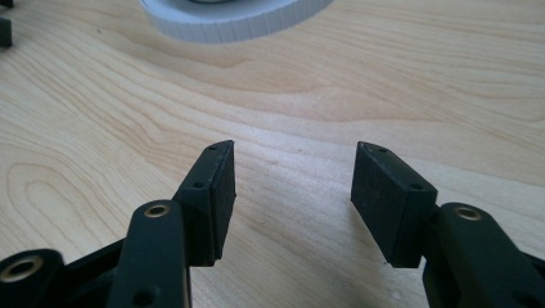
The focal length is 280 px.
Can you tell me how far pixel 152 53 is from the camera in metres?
0.193

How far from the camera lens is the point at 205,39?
0.185 metres

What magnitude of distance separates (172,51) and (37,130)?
0.096 meters

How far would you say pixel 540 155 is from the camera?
111mm

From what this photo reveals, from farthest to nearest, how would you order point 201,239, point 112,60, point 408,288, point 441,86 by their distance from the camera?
point 112,60
point 441,86
point 408,288
point 201,239

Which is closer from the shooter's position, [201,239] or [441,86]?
[201,239]

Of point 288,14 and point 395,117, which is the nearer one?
point 395,117

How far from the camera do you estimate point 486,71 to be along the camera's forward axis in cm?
13.7

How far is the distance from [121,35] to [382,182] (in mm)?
222

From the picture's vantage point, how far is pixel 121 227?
4.95 inches

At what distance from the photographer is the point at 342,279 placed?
0.100 m

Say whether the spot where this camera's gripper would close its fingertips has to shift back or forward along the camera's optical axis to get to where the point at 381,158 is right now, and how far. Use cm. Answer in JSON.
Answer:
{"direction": "back", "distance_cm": 2.8}

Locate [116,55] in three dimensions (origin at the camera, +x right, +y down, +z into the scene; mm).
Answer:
(-112, -70, 199)

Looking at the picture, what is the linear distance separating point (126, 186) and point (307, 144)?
9.1 centimetres

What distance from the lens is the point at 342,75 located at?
151 millimetres

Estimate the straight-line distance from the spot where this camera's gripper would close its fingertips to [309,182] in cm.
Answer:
1.3

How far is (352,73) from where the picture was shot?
15.1cm

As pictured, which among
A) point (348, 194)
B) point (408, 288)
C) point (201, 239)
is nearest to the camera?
point (201, 239)

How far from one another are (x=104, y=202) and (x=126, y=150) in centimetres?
2.9

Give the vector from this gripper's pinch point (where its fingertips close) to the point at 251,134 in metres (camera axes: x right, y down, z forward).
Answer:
(-0.019, -0.016, 0.029)

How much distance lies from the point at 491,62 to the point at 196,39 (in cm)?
17.2

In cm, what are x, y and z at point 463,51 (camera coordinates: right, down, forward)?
(10.1, -5.4, 14.6)

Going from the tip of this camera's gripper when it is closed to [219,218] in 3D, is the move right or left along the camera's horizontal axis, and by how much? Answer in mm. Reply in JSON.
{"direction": "left", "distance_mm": 23}

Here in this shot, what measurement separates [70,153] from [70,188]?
0.024 meters

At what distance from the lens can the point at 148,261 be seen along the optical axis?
52 millimetres

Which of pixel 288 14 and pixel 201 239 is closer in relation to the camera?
pixel 201 239

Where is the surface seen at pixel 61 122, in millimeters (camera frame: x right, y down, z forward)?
(-130, -19, 171)
